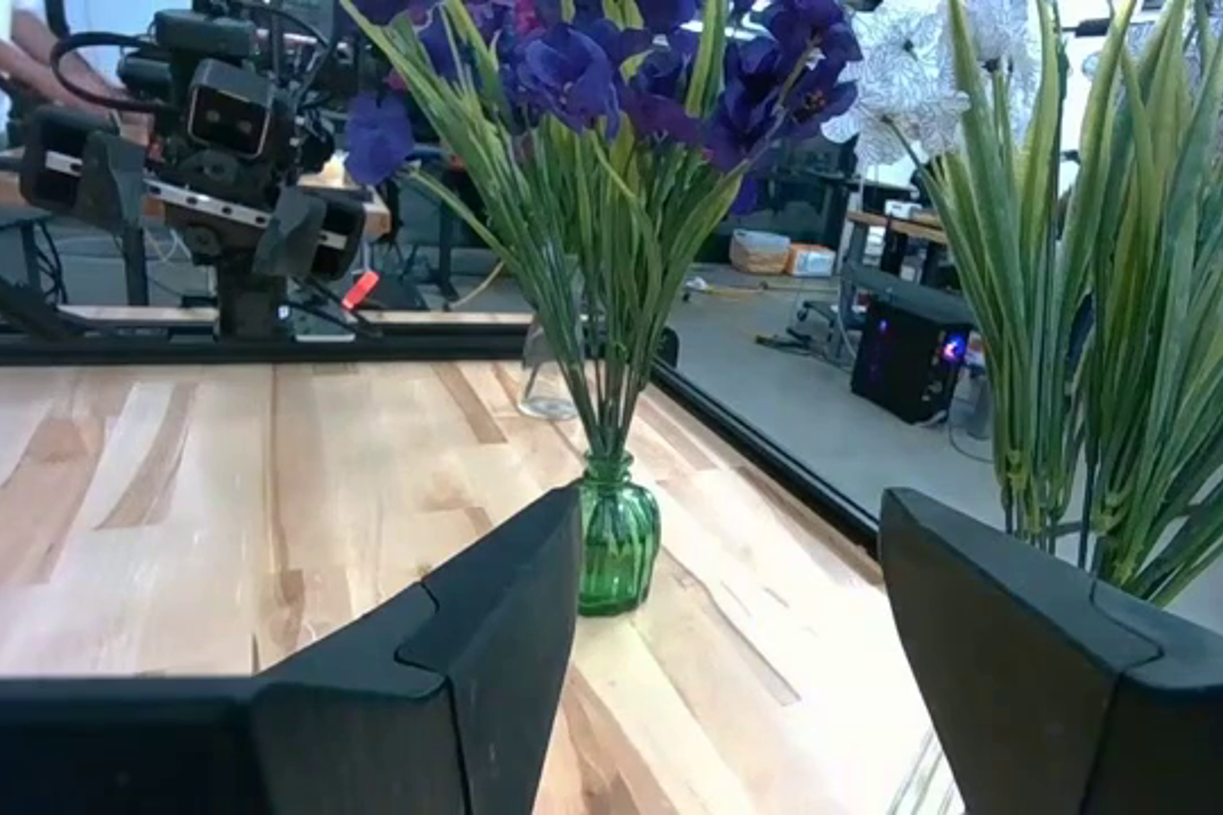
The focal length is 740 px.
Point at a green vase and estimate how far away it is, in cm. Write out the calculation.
Position in the image: (621, 510)
Endpoints: (620, 456), (620, 612)
Span in the image = 612 - 456 = 156 px
Actual span ~ 8.2 cm
Distance = focal length * actual span / span in the image = 740 * 8.2 / 156 = 38.9 cm
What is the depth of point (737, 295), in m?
5.191
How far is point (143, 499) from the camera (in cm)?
42.9
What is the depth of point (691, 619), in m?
0.403
